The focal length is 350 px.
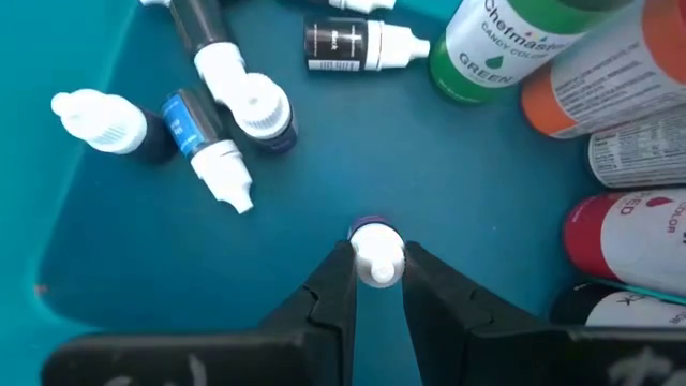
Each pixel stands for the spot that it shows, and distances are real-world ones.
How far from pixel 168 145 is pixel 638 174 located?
0.176m

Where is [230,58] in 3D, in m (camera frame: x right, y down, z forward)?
(-0.041, -0.050, 0.126)

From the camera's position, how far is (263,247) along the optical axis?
0.141 m

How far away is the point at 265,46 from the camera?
14.4 centimetres

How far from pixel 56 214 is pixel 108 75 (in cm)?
5.9

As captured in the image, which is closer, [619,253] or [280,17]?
[619,253]

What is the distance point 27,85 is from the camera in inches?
4.53

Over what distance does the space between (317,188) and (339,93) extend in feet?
0.132

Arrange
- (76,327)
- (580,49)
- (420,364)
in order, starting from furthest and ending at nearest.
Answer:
(76,327)
(580,49)
(420,364)

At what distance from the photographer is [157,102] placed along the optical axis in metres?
0.141

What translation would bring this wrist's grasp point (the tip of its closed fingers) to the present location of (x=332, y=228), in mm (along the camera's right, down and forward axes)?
(-15, -5, 34)

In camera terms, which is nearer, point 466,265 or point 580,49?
point 580,49

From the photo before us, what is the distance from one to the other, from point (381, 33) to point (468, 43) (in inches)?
1.33

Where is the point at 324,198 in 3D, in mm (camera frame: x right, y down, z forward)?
(-8, 1, 143)

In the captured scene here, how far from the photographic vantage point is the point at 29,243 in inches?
5.22

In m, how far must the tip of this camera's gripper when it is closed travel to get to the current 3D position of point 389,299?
0.042

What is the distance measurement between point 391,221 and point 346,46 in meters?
0.070

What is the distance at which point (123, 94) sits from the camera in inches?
5.50

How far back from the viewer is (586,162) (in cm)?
14.6

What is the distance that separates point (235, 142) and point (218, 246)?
0.043 metres

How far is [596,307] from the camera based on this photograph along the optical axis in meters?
0.121

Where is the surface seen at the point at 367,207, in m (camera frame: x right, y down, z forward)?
(0.010, 0.005, 0.144)

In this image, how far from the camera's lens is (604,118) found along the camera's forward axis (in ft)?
0.390

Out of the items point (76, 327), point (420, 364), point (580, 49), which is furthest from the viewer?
point (76, 327)

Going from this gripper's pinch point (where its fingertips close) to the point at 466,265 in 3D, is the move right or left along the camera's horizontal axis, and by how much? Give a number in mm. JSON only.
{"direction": "right", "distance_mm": 41}

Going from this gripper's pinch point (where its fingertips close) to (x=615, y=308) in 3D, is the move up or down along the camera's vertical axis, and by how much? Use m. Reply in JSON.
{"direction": "down", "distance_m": 0.019}
